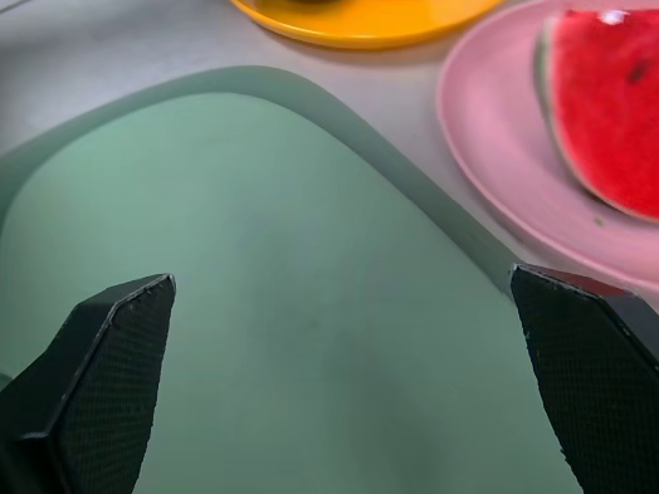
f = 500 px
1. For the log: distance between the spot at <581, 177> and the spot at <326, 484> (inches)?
Somewhere around 6.2 in.
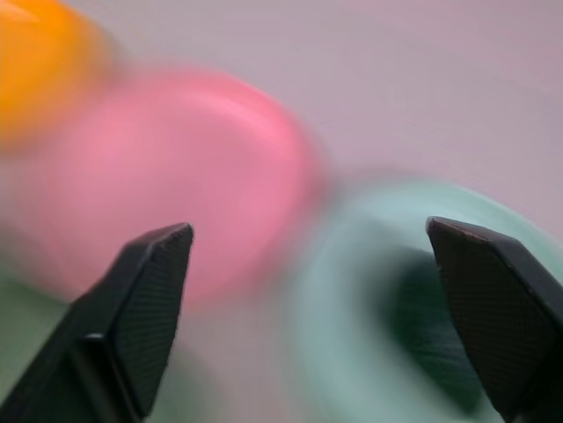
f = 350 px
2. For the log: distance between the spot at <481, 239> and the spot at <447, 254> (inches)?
Somewhere around 0.6 in.
